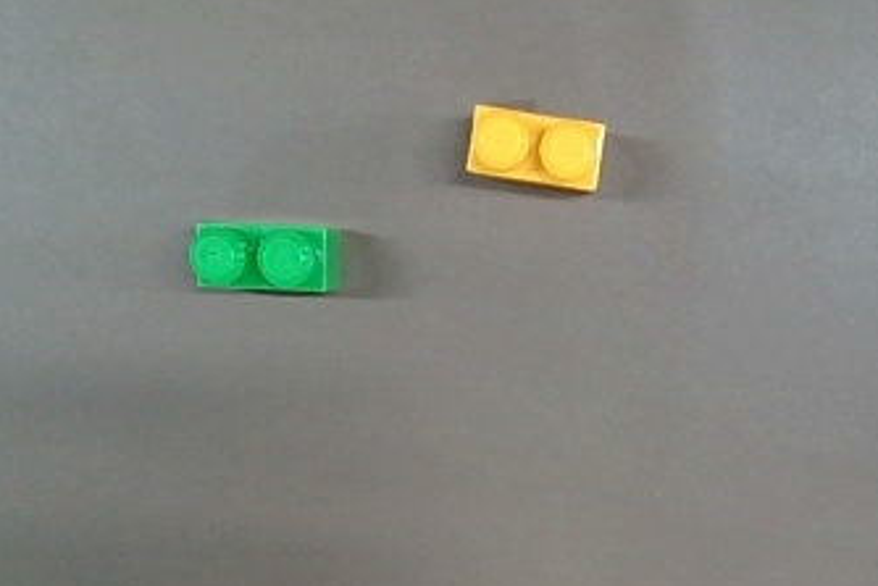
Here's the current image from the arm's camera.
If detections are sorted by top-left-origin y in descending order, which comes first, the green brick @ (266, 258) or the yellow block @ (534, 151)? the green brick
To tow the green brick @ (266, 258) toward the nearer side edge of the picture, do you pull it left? yes
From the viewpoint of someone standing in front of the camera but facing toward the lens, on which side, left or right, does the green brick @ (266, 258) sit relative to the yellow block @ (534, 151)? right
